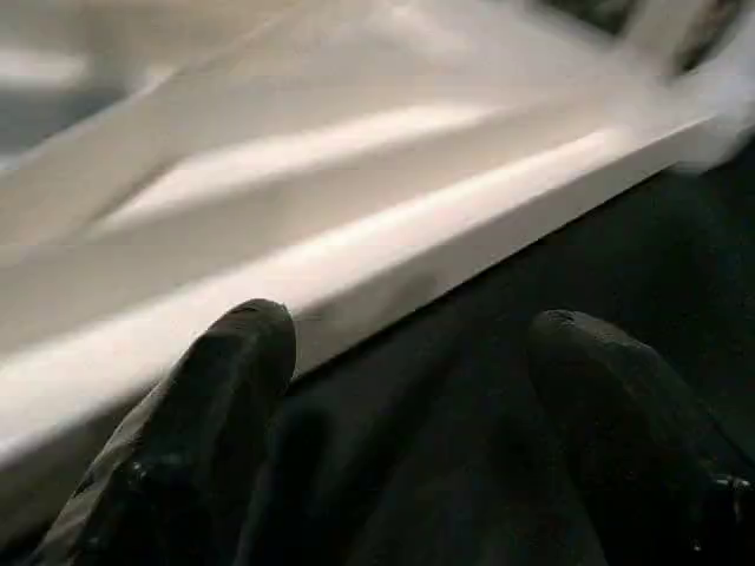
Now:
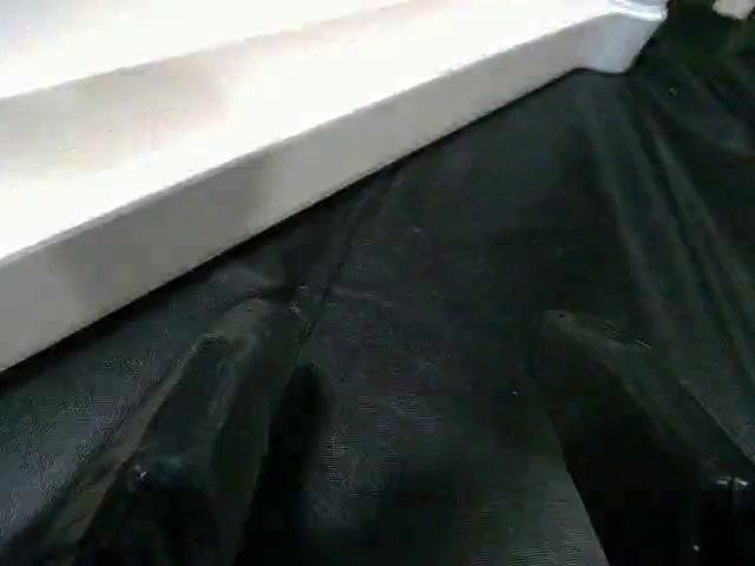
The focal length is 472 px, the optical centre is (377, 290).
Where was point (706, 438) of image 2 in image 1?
on the gripper
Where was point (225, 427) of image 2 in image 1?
on the gripper
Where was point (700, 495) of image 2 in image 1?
on the gripper
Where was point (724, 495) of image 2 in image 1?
on the gripper
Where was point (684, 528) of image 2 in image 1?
on the gripper
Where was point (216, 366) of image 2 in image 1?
on the gripper
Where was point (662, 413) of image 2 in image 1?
on the gripper
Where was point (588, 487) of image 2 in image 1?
on the gripper
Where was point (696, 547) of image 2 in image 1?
on the gripper
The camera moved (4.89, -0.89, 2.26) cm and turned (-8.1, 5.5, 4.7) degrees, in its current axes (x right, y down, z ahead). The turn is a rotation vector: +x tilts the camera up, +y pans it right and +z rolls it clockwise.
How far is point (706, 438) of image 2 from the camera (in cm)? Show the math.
Same point in image 1: it moves with the camera, so can't triangulate
Depth ≈ 6.2 cm
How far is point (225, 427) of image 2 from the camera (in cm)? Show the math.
Same point in image 1: it moves with the camera, so can't triangulate
Depth ≈ 6.4 cm
